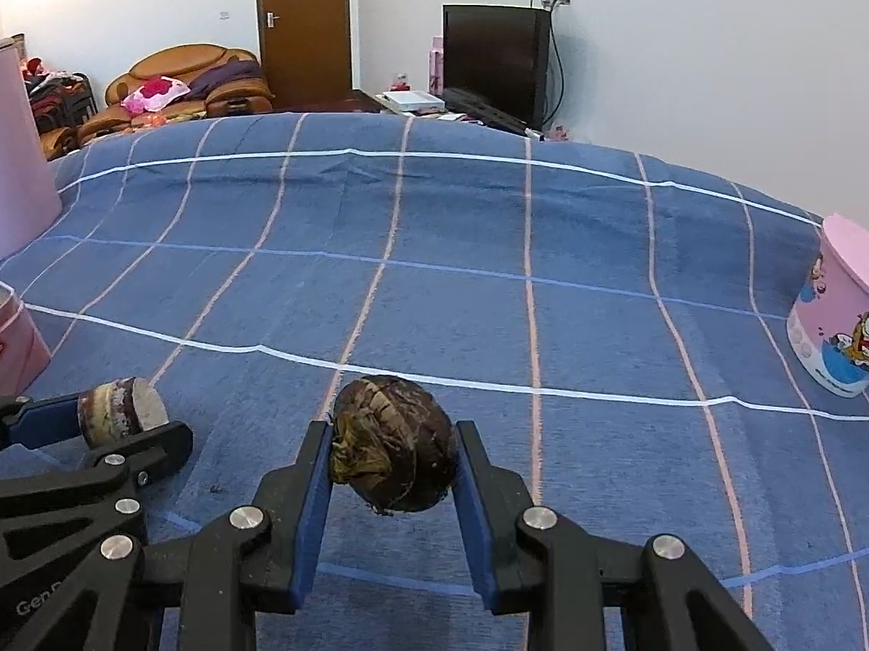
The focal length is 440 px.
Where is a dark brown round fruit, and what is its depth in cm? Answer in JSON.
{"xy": [392, 445], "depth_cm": 10.2}
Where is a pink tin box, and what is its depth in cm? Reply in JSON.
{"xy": [11, 342], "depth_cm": 17.4}
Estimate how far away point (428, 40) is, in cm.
227.7
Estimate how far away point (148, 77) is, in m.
2.815
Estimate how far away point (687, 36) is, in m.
0.753
